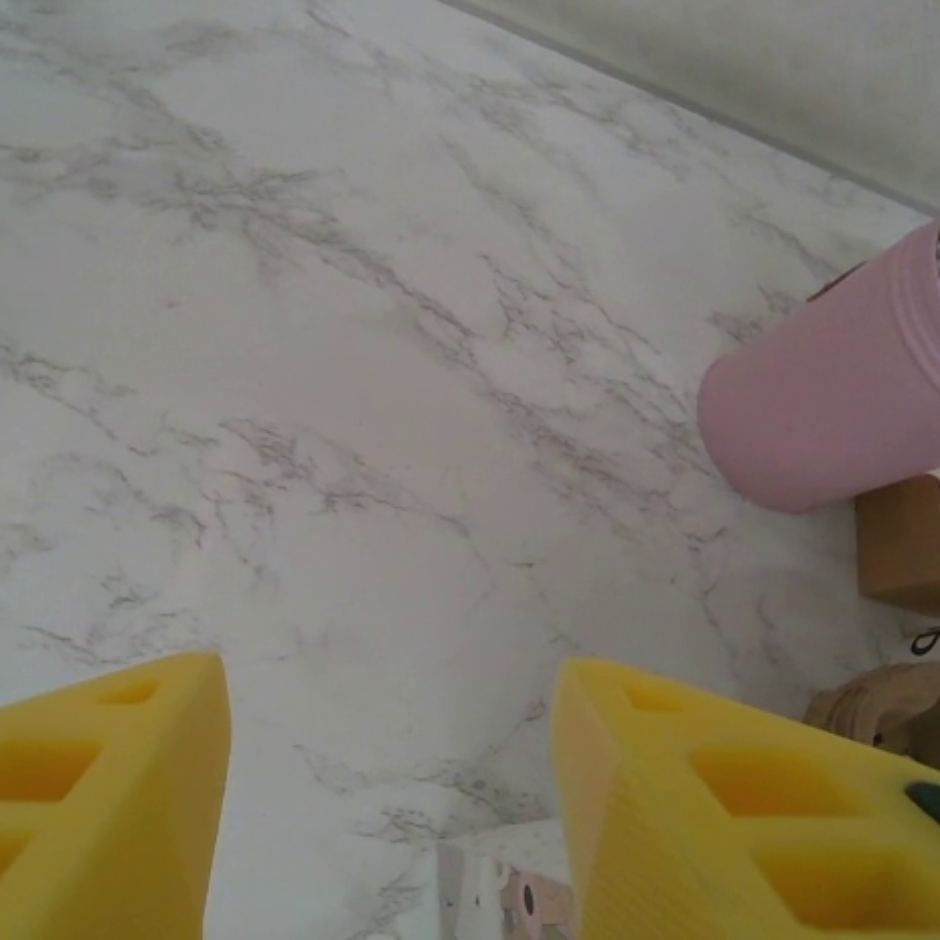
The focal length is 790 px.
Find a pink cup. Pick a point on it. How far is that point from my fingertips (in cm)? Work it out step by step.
Where the fingertips would meet: pixel (393, 699), depth ≈ 9.5 cm
Pink cup: pixel (864, 394), depth ≈ 36.8 cm
Forward = object depth - fingertip depth = 36.8 - 9.5 = 27.3 cm
Right of the fingertips ≈ 22.4 cm
Down from the fingertips ≈ -5.7 cm
Straight-line distance = sqrt(forward^2 + right^2 + down^2) = sqrt(27.3^2 + 22.4^2 + (-5.7)^2) = 35.8 cm
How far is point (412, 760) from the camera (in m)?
0.353
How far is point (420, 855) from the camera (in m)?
0.341
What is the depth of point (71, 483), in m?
0.350
